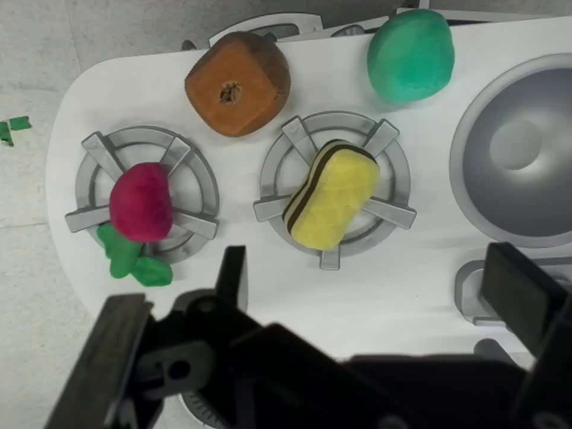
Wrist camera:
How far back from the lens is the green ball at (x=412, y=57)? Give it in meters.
around 0.321 m
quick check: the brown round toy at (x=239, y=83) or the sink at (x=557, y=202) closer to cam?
the brown round toy
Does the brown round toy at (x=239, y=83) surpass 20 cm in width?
no
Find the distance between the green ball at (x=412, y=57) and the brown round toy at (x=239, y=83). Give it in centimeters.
around 12.9 cm
